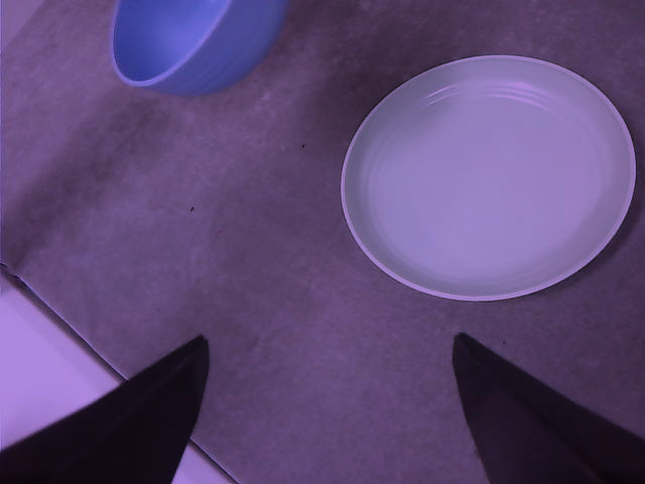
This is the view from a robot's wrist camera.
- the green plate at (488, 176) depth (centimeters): 34.5
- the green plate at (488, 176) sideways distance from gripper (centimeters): right 11.9
